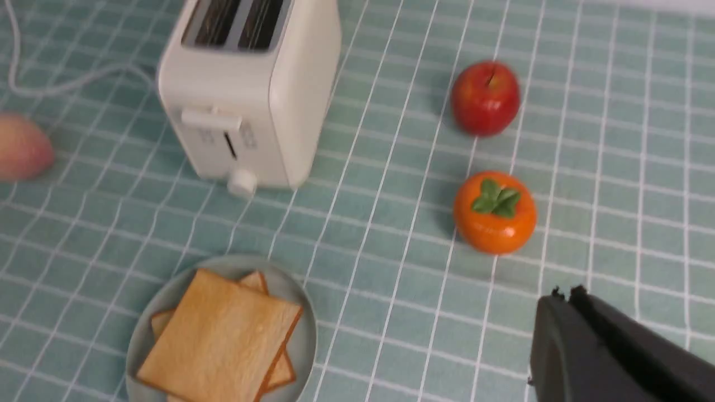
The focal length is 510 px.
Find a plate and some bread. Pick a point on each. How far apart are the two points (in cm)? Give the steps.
Plate: at (232, 267), depth ≈ 52.5 cm
Bread: at (212, 359), depth ≈ 47.1 cm
Offset across the image ≈ 7.9 cm
Depth offset = 52.5 - 47.1 = 5.4 cm
Distance = √(offset across the image² + depth offset²) = √(7.9² + 5.4²) = 9.6 cm
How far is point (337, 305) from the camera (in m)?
0.508
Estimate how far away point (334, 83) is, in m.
0.605
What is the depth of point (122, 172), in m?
0.604
